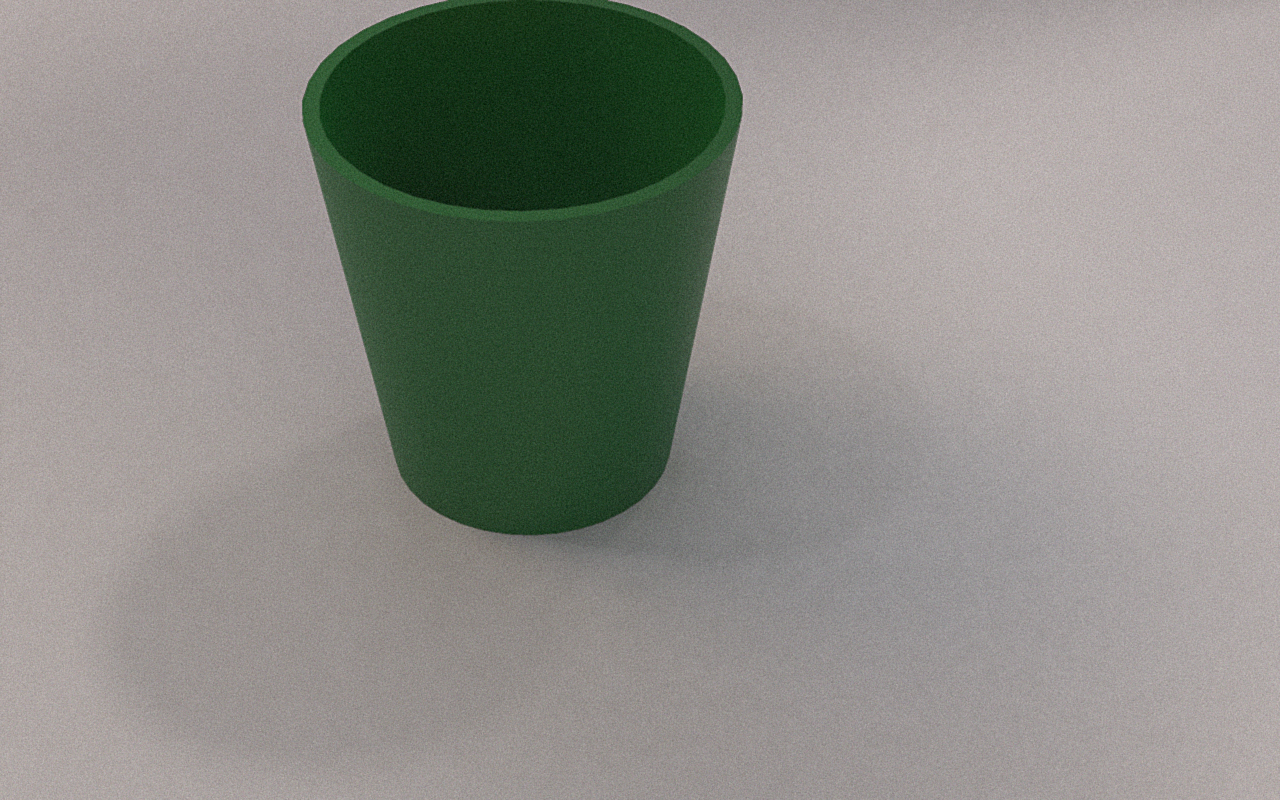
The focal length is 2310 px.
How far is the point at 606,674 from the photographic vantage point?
40.5cm

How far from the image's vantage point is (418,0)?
594mm

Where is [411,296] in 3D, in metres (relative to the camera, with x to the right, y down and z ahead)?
(-0.039, -0.018, 0.395)

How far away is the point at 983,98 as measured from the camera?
55.8cm

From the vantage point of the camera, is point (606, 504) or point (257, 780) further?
point (606, 504)

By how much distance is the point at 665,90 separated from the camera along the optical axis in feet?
1.412

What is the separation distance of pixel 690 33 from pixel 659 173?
29 millimetres

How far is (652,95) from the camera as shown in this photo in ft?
1.421

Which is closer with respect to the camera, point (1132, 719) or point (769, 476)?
point (1132, 719)

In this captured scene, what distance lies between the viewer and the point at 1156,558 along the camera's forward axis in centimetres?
42.9

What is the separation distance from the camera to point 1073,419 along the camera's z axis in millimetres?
461

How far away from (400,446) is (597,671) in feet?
0.200

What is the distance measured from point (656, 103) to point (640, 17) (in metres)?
0.016

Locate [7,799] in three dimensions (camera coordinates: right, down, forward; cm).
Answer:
(-10.4, 6.6, 38.1)

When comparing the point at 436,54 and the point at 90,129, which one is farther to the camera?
the point at 90,129

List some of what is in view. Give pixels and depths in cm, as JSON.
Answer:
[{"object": "cup", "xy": [526, 306], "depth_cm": 38.9}]

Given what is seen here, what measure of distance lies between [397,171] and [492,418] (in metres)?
0.057

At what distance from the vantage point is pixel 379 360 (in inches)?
16.48
